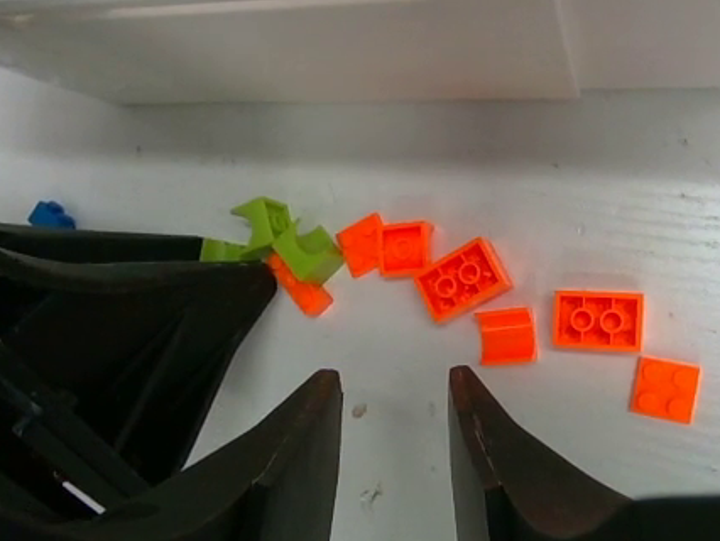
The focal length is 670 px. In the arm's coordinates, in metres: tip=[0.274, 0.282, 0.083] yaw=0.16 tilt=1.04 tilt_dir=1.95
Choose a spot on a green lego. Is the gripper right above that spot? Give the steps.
Green lego: pixel (315, 257)
Where the gripper would land: (468, 380)
Gap right in the image ≈ -0.046 m
Gap up in the image ≈ 0.039 m
Image right, in the arm's axes = (cos(yaw), sin(yaw)) = (cos(0.16), sin(0.16)) = (0.987, 0.159)
Image up, in the arm's axes = (-sin(yaw), cos(yaw)) = (-0.159, 0.987)
Move = gap right · image right + gap up · image up = -0.046 · (0.987, 0.159) + 0.039 · (-0.159, 0.987) = (-0.052, 0.031) m
Goal = tip + move = (0.274, 0.282) + (-0.052, 0.031) = (0.222, 0.313) m
Length of the move = √((-0.052)² + 0.031²) = 0.061 m
Lined up (within 0.02 m)? 0.061 ≥ 0.02, so no
